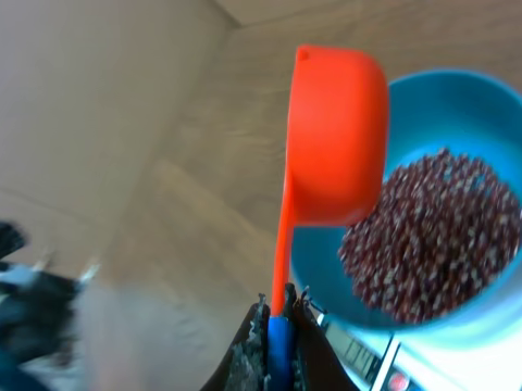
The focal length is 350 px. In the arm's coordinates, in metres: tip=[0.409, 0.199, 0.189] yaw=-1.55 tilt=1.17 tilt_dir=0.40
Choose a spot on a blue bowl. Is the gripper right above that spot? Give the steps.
Blue bowl: pixel (459, 110)
Where the gripper would land: (487, 382)
Offset right in the picture ~ 0.042 m (as if seen from straight overhead; perspective puts the point's pixel left of the landing spot)
Offset up in the picture ~ 0.154 m
Picture right, in the arm's axes = (cos(yaw), sin(yaw)) = (cos(-1.55), sin(-1.55)) = (0.021, -1.000)
Picture up, in the arm's axes = (-sin(yaw), cos(yaw)) = (1.000, 0.021)
Move = offset right * picture right + offset up * picture up = 0.042 * (0.021, -1.000) + 0.154 * (1.000, 0.021) = (0.155, -0.039) m
Goal = tip + move = (0.409, 0.199) + (0.155, -0.039) = (0.564, 0.160) m
Distance to move = sqrt(0.155**2 + (-0.039)**2) = 0.160 m
Lined up (within 0.02 m)? 0.160 >= 0.02, so no
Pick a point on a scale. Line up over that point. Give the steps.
Scale: pixel (481, 354)
Where the gripper would land: (487, 382)
Offset right in the picture ~ 0.001 m
Offset up in the picture ~ 0.015 m
Picture right, in the arm's axes = (cos(yaw), sin(yaw)) = (cos(-1.55), sin(-1.55)) = (0.021, -1.000)
Picture up, in the arm's axes = (-sin(yaw), cos(yaw)) = (1.000, 0.021)
Move = offset right * picture right + offset up * picture up = 0.001 * (0.021, -1.000) + 0.015 * (1.000, 0.021) = (0.015, -0.001) m
Goal = tip + move = (0.409, 0.199) + (0.015, -0.001) = (0.424, 0.198) m
Distance to move = sqrt(0.015**2 + (-0.001)**2) = 0.015 m
Already lined up (within 0.02 m)? 0.015 < 0.02, so yes
